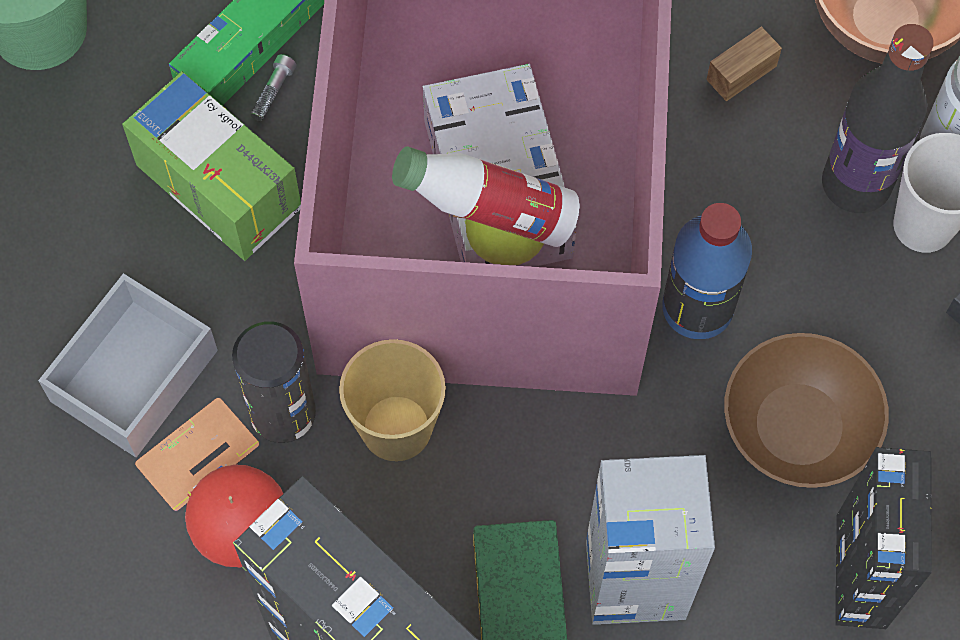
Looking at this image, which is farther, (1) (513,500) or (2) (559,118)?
(2) (559,118)

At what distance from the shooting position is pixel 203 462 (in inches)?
62.22

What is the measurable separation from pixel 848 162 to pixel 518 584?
0.435m

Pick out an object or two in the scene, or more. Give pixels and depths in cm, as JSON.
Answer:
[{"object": "card", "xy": [196, 452], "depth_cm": 158.4}, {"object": "bolt", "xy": [273, 85], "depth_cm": 169.6}]

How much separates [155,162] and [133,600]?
35.7 cm

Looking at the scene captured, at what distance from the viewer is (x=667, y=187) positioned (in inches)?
65.99

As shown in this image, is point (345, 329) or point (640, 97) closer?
point (345, 329)

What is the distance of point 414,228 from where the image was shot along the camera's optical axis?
165.7cm

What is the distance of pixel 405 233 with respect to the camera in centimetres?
165.6

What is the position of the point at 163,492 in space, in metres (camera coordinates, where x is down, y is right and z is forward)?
(0.137, -0.251, 1.571)

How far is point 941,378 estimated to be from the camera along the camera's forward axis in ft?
5.285

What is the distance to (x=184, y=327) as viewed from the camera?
1602 mm

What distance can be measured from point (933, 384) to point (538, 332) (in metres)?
0.346

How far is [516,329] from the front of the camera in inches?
58.74

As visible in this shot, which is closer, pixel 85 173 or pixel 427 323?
pixel 427 323

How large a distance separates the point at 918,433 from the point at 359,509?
45.2 cm

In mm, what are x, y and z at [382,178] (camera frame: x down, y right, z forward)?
(-119, -82, 1675)

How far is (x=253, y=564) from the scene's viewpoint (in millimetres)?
1252
